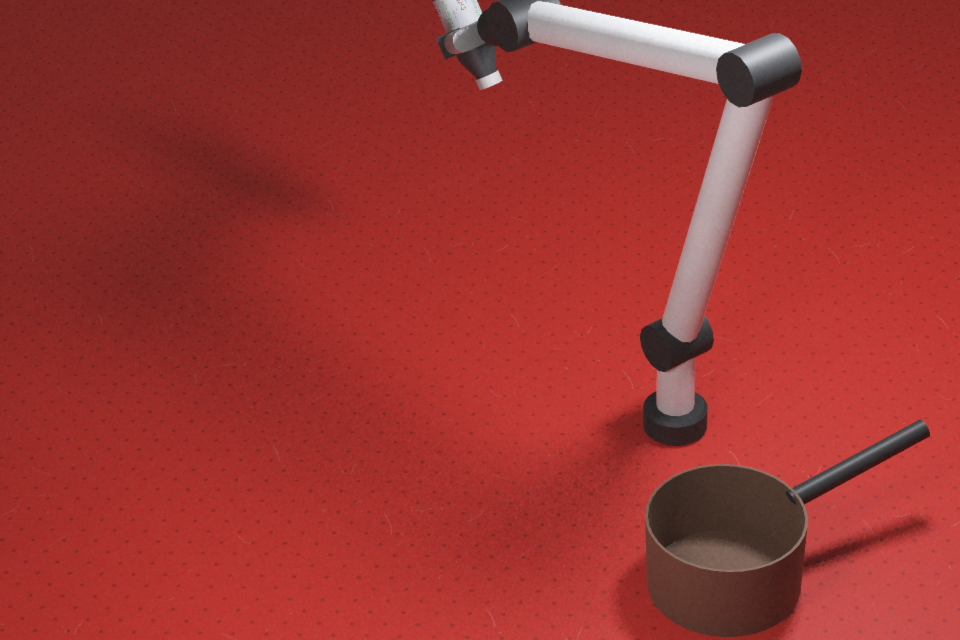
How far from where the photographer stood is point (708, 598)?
2.175 meters

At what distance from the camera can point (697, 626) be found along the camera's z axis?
220.5 cm

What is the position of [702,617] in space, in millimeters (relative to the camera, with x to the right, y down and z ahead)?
(231, 309, 2194)

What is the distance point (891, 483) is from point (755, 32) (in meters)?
1.068

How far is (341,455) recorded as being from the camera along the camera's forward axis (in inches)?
97.19

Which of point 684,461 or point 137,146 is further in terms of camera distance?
point 137,146

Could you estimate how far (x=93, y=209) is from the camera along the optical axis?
291.9 centimetres

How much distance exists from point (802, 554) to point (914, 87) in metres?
1.116

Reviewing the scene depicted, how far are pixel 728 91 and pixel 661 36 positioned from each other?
0.106 meters

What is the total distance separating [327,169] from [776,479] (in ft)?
3.199

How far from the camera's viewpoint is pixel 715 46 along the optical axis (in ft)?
6.924

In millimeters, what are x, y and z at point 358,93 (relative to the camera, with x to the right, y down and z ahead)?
(-181, -338, 3150)

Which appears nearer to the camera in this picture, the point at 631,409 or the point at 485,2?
the point at 631,409

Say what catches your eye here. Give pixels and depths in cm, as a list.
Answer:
- bottle (478,55): 252.2 cm

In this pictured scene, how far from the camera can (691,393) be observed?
2439mm

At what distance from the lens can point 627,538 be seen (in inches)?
91.86

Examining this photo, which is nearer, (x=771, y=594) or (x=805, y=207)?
(x=771, y=594)

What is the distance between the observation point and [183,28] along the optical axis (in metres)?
3.337
